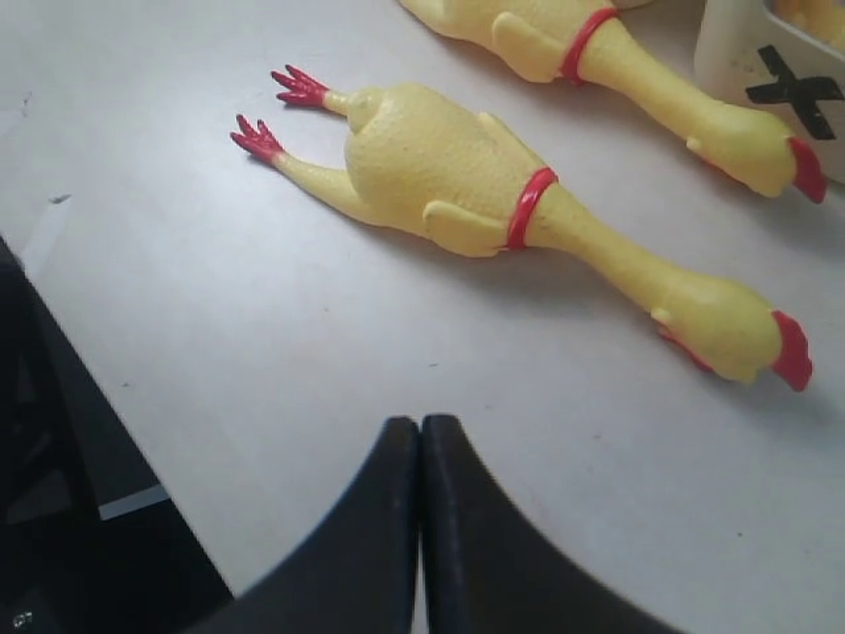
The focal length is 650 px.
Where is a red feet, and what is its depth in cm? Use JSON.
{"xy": [306, 91], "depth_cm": 47.1}
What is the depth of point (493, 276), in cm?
40.0
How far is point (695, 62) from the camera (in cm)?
41.9
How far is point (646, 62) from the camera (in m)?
0.385
